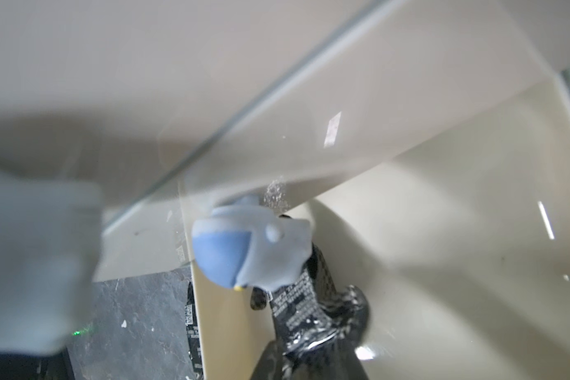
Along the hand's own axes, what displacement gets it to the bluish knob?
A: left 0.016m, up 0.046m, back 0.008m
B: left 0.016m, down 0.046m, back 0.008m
A
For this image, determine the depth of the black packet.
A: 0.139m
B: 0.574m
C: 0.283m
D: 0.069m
A
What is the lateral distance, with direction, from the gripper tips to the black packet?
left 0.004m
